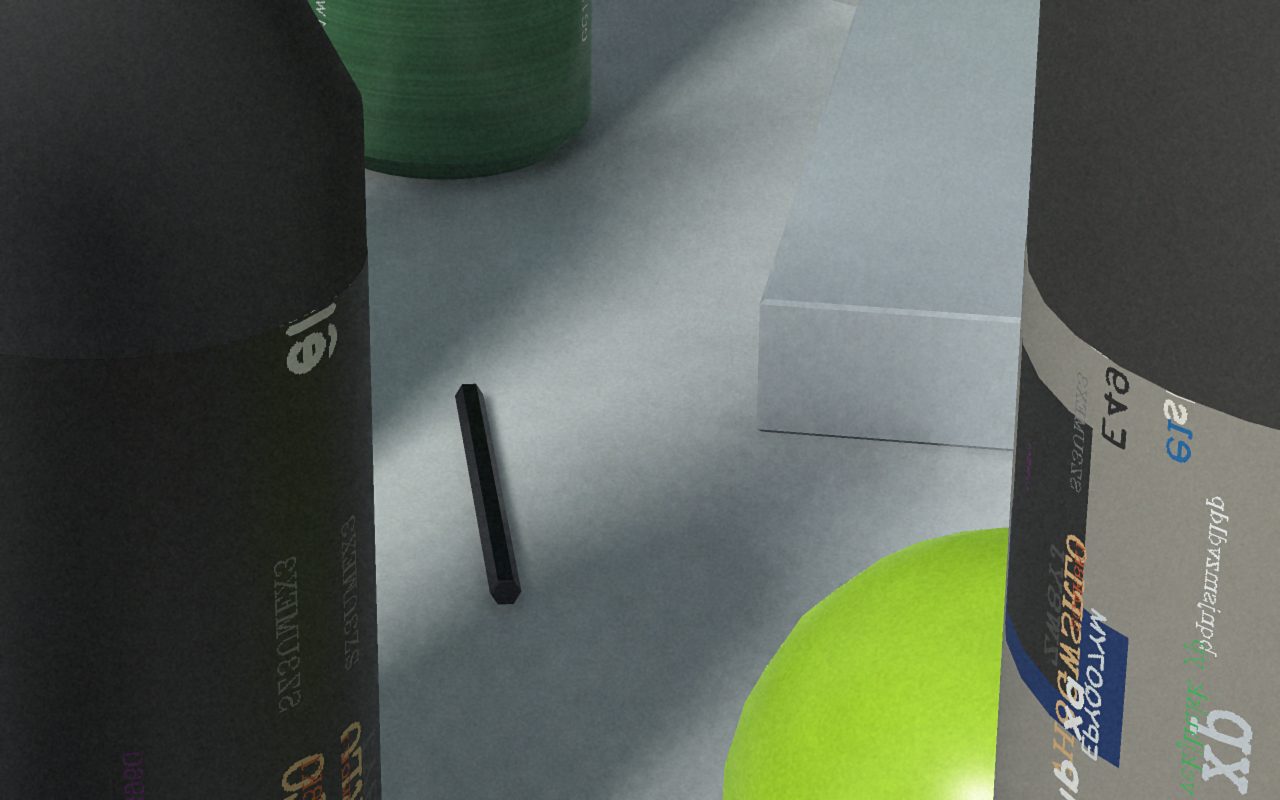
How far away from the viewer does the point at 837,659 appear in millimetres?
470

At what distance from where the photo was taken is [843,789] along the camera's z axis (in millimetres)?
459

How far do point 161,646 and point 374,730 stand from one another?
0.045 meters

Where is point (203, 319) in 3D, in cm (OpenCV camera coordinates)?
(-5.2, -1.0, 44.1)

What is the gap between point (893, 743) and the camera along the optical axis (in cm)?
45.6

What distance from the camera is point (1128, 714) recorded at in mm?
355

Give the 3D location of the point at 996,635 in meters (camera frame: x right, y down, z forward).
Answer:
(0.044, 0.029, 0.461)

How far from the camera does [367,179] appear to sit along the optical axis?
79.4 centimetres

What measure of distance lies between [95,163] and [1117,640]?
14.3 cm

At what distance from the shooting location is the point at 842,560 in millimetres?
639

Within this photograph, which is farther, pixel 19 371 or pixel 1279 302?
pixel 19 371

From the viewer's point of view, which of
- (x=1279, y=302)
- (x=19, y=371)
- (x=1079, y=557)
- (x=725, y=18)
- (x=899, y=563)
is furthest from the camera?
(x=725, y=18)

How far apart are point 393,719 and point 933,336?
0.450ft

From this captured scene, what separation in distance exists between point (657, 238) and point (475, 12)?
6.1 centimetres

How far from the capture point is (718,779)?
0.574 metres

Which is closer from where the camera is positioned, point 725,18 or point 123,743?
point 123,743

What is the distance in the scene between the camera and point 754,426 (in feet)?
2.252

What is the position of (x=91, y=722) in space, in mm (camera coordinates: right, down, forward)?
(-68, 40, 461)

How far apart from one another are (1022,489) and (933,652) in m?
0.095

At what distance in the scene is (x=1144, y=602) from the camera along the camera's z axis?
13.74 inches

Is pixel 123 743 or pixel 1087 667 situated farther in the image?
pixel 123 743

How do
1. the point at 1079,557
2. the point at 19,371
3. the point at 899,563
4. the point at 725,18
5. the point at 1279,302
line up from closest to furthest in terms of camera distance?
the point at 1279,302 < the point at 1079,557 < the point at 19,371 < the point at 899,563 < the point at 725,18

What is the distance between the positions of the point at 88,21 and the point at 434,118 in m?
0.351
